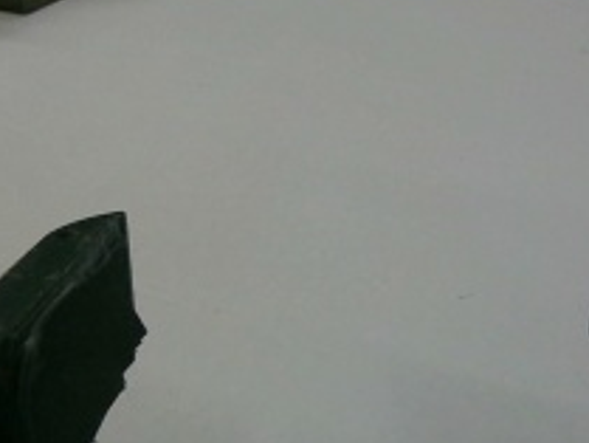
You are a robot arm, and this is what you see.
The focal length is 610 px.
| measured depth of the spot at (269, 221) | 22.0 cm |
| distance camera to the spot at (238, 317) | 18.4 cm |
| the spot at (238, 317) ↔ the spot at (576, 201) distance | 13.5 cm |
